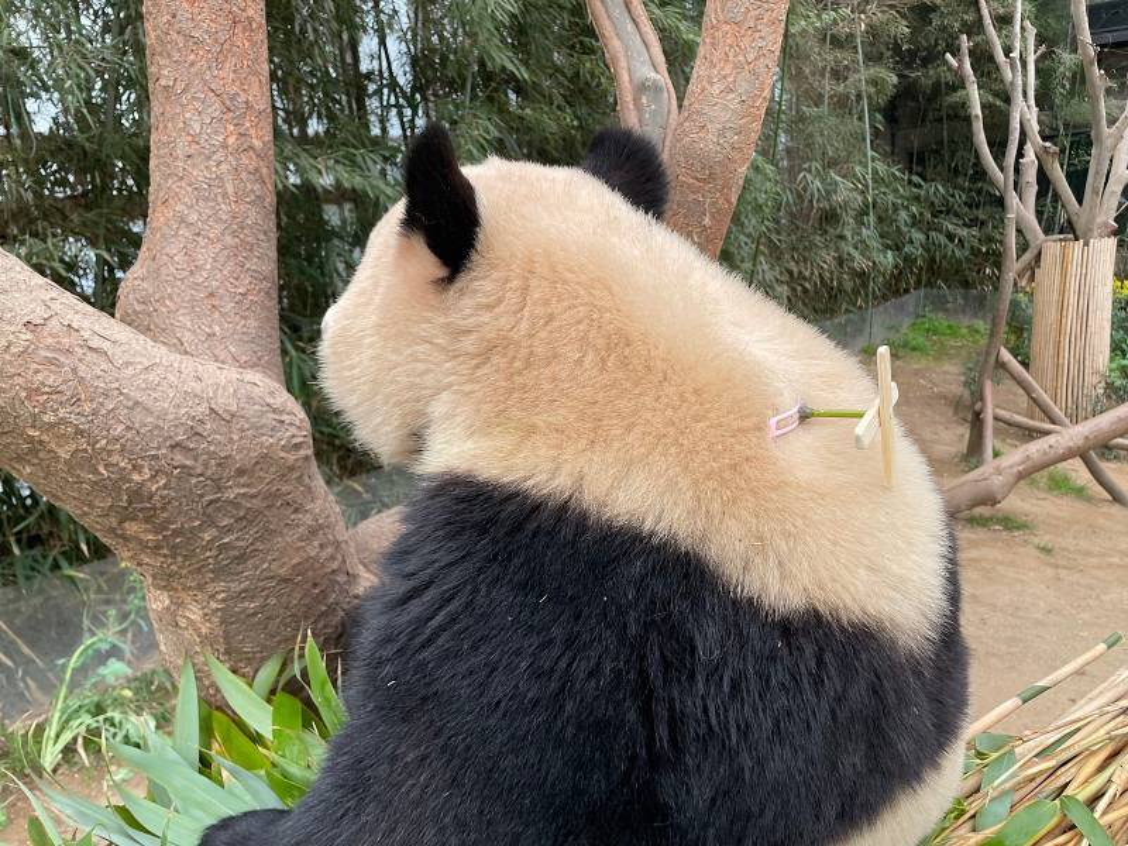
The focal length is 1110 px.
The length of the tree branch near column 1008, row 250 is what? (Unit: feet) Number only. 6.3
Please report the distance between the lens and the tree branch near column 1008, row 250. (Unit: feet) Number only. 15.2
